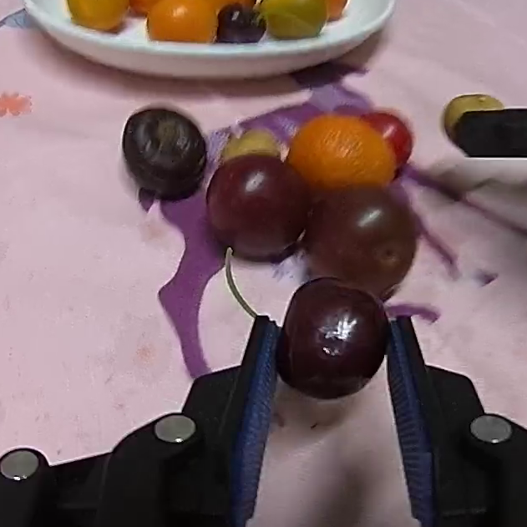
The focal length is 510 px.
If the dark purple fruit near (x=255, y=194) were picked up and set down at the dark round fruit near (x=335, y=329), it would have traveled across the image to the right.
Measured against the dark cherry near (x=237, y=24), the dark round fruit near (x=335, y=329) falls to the right in the image.
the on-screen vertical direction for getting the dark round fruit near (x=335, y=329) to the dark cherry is up
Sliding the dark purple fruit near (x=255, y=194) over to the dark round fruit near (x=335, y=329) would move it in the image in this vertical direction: down.
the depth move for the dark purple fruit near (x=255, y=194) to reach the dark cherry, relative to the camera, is farther
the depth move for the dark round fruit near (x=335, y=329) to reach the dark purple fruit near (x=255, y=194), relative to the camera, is farther
